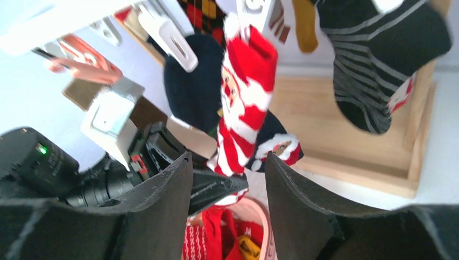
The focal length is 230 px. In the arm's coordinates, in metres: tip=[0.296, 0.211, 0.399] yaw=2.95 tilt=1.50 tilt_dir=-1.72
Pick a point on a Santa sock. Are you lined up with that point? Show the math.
Santa sock: pixel (243, 108)
Spot straight below the gripper: (324, 242)
Gap right in the image ≈ 0.009 m (measured in the arm's xy plane; from this camera angle, the point appears left of the landing spot)
Gap up in the image ≈ 0.043 m
Image right, in the arm's axes = (cos(yaw), sin(yaw)) = (cos(2.95), sin(2.95)) = (-0.982, 0.190)
Image up, in the arm's axes = (-sin(yaw), cos(yaw)) = (-0.190, -0.982)
Move = gap right × image right + gap up × image up = 0.009 × (-0.982, 0.190) + 0.043 × (-0.190, -0.982) = (-0.017, -0.041) m
Target = tip + move = (0.296, 0.211) + (-0.017, -0.041) = (0.279, 0.170) m
Distance to move = √((-0.017)² + (-0.041)²) = 0.044 m
Lined up (within 0.02 m)? 0.044 ≥ 0.02, so no
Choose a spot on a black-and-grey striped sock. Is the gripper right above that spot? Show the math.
Black-and-grey striped sock: pixel (368, 70)
Spot straight below the gripper: (324, 242)
Gap right in the image ≈ 0.105 m
Gap up in the image ≈ 0.080 m
Image right, in the arm's axes = (cos(yaw), sin(yaw)) = (cos(2.95), sin(2.95)) = (-0.982, 0.190)
Image up, in the arm's axes = (-sin(yaw), cos(yaw)) = (-0.190, -0.982)
Move = gap right × image right + gap up × image up = 0.105 × (-0.982, 0.190) + 0.080 × (-0.190, -0.982) = (-0.118, -0.059) m
Target = tip + move = (0.296, 0.211) + (-0.118, -0.059) = (0.178, 0.152) m
Distance to move = √((-0.118)² + (-0.059)²) = 0.132 m
Lined up (within 0.02 m)? 0.132 ≥ 0.02, so no
